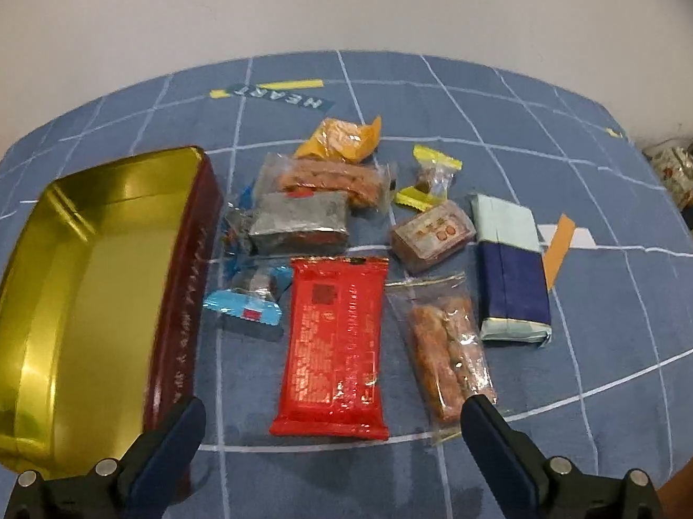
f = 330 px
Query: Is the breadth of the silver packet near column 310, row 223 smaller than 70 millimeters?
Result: Yes
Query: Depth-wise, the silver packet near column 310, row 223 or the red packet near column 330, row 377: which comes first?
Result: The red packet
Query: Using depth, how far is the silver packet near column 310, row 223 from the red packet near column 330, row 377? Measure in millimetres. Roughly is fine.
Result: Approx. 94 millimeters
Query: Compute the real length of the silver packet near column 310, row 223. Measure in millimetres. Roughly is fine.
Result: Approx. 59 millimeters
